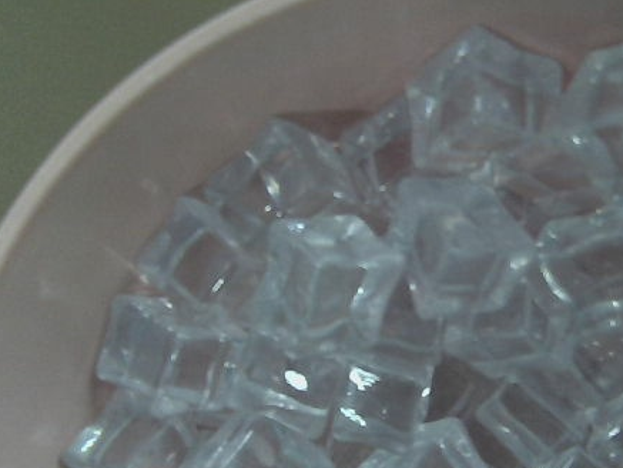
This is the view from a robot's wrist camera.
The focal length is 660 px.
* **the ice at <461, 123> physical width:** 3.5 centimeters
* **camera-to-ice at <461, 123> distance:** 15.0 centimeters
